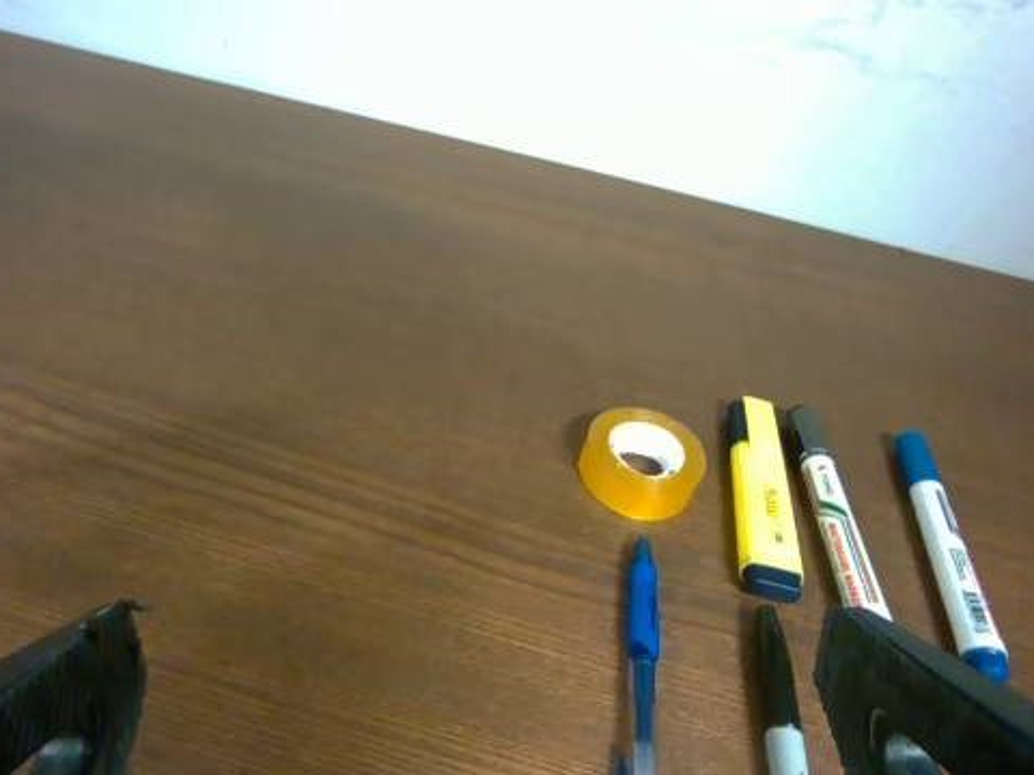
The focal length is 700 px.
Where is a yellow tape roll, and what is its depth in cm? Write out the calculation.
Location: (634, 433)
Endpoints: (589, 437), (695, 490)
Size in the image = √((695 − 589)² + (490 − 437)²) = 119 px
Real size ≈ 5.2 cm
Depth = focal length × real size / size in the image = 700 × 5.2 / 119 = 30.6 cm
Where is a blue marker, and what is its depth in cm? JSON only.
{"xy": [963, 599], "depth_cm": 28.8}
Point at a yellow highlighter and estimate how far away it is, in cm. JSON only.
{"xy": [767, 541], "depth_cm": 29.6}
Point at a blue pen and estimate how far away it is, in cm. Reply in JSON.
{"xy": [645, 616], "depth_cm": 26.3}
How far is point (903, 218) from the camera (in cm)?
57.2
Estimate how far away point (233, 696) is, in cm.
22.7
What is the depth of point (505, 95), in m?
0.573
